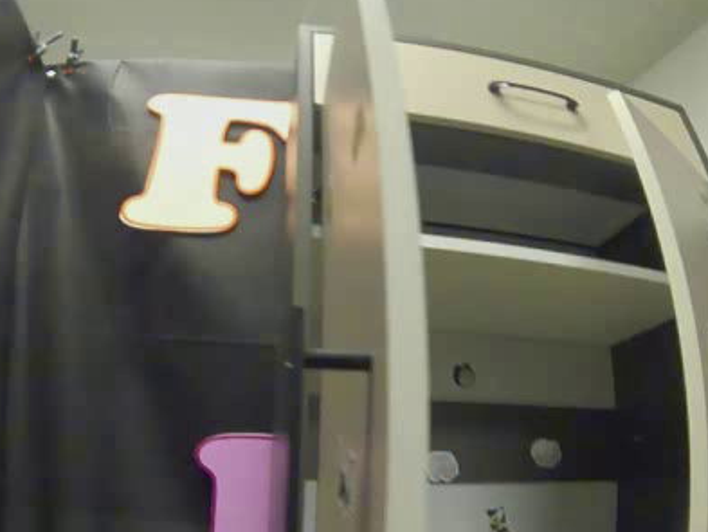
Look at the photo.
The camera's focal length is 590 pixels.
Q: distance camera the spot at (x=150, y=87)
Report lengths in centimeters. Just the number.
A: 94.3
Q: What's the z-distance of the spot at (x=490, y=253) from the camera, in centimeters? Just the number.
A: 57.4
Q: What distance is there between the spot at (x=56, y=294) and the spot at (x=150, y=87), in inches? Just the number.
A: 18.2
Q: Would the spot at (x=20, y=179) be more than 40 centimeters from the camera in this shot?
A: yep
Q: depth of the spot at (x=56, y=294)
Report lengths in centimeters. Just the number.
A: 73.7
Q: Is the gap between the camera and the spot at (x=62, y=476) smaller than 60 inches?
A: yep
